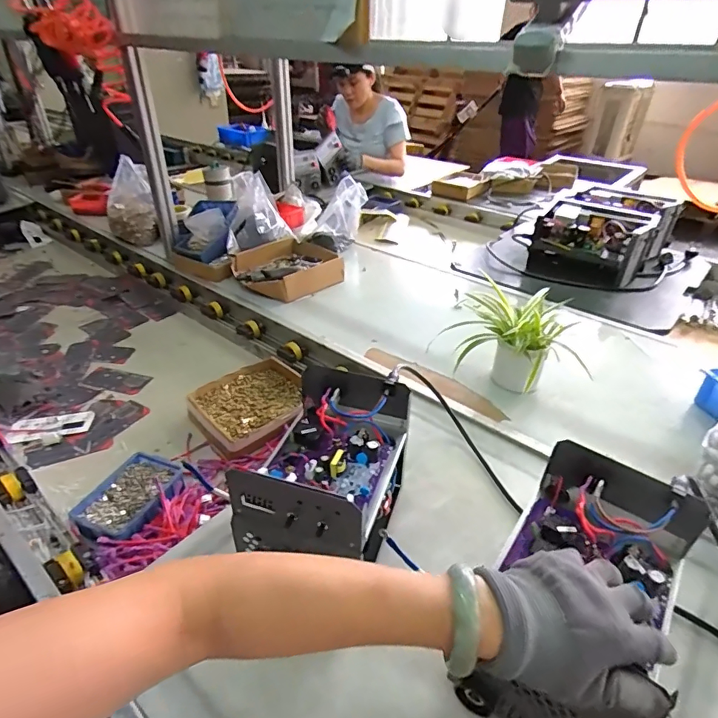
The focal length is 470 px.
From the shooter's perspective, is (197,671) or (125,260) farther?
(125,260)

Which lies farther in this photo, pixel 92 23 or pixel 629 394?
pixel 92 23

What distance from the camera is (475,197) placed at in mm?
1991

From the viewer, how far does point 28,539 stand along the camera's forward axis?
68.6 cm

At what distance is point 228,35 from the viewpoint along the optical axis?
2.881 feet

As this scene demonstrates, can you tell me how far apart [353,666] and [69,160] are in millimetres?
2404

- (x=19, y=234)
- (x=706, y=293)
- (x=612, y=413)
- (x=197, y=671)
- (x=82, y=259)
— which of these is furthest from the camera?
(x=19, y=234)

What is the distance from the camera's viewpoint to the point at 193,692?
47.9cm

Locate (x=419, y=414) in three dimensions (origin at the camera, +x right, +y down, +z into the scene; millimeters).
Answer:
(107, 99, 836)

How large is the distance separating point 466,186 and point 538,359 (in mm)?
1468

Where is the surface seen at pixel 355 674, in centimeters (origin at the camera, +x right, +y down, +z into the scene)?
(-0.4, 34.3, 51.0)

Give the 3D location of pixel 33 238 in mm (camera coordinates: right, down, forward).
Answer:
(-1271, -472, 1836)

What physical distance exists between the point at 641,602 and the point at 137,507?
67.0 cm

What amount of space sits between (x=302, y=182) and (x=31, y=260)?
3.588 ft

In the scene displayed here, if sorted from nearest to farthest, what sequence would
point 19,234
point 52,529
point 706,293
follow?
point 52,529 < point 706,293 < point 19,234

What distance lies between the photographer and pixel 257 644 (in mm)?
324

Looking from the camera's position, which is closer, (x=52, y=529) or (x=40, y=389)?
(x=52, y=529)

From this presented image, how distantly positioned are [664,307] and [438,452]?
33.49 inches

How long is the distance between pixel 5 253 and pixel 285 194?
3.562 ft

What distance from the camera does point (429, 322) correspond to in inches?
58.90

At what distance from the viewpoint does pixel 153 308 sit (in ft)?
4.424

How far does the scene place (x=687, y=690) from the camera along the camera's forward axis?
0.494 m

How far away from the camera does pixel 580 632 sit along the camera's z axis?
0.320 meters
